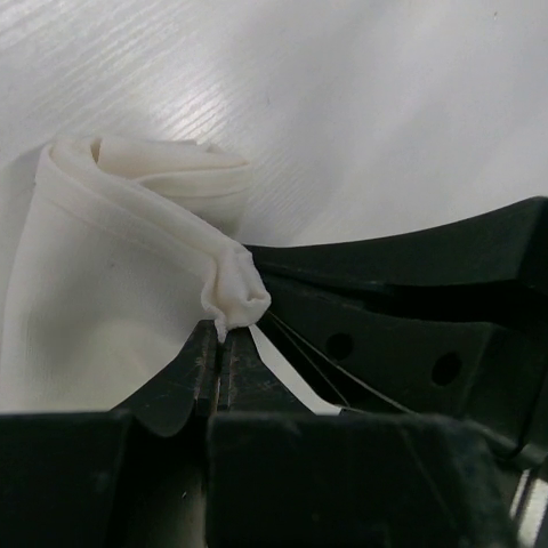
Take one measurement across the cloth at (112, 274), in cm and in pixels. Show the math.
True size ≈ 8.1 cm
Endpoints: (11, 274), (258, 274)
Apparent size = 258 − 11 = 247 px
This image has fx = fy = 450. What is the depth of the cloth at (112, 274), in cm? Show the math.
Depth = focal length × true size ÷ apparent size = 450 × 8.1 ÷ 247 = 14.8 cm
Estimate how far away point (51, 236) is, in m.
0.142
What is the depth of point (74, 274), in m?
0.149
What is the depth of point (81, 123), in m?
0.146
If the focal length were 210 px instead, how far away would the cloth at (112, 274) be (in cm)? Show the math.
Depth = focal length × true size ÷ apparent size = 210 × 8.1 ÷ 247 = 6.9 cm
